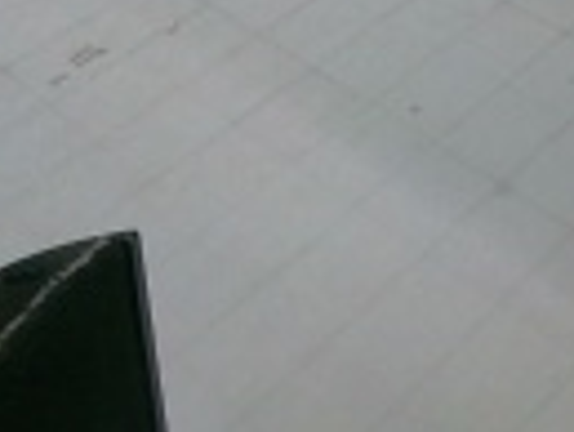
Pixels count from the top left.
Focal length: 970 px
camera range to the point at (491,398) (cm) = 16.8
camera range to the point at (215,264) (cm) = 20.0
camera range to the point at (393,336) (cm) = 18.0
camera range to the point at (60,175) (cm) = 22.4
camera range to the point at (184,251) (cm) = 20.3
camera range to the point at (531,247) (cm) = 18.7
